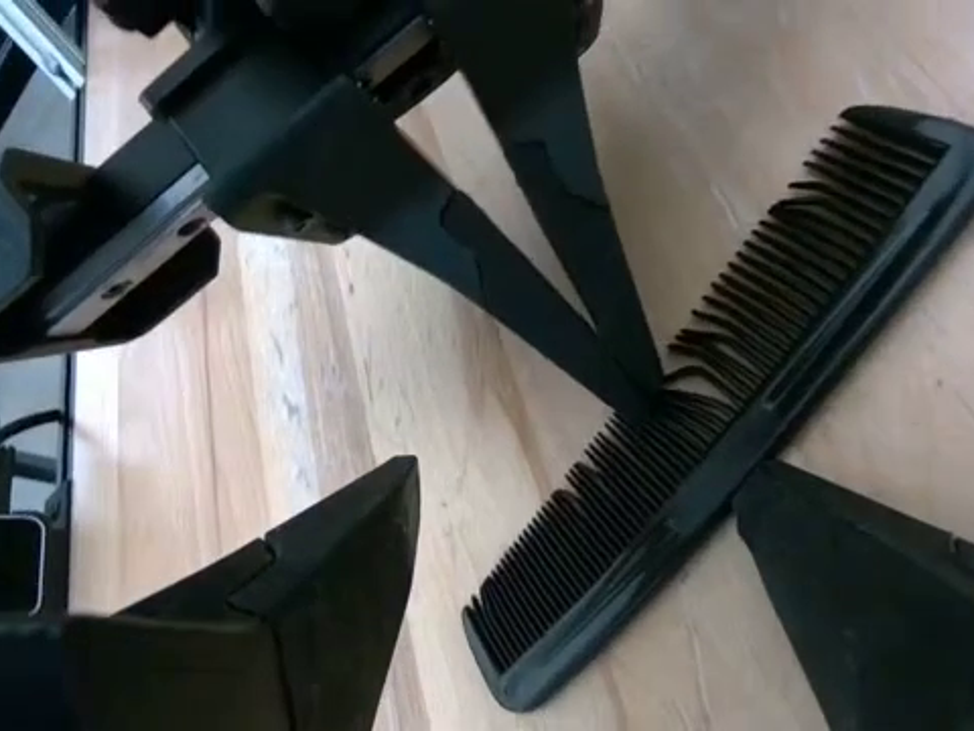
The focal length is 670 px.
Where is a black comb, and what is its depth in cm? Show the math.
Location: (847, 244)
Edges: (493, 692), (942, 121)
Apparent size = sqrt((942 - 493)^2 + (692 - 121)^2) = 726 px
Actual size ≈ 14.3 cm
Distance from the camera = focal length * actual size / apparent size = 670 * 14.3 / 726 = 13.2 cm
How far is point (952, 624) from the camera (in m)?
0.06
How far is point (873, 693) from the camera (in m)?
0.07
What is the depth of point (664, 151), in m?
0.15
